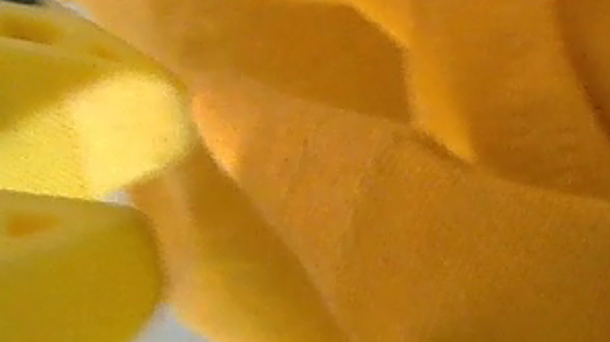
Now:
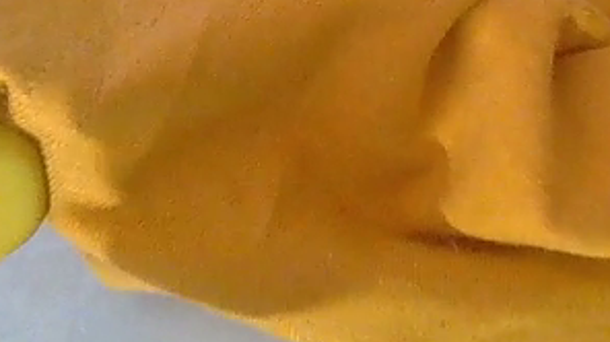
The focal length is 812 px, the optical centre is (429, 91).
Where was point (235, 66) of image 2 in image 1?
moved
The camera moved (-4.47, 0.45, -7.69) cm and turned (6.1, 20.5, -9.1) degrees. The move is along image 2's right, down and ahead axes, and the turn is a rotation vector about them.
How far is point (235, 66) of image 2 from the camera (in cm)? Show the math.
In image 1: it moved, so can't triangulate
Estimated depth: about 9.9 cm
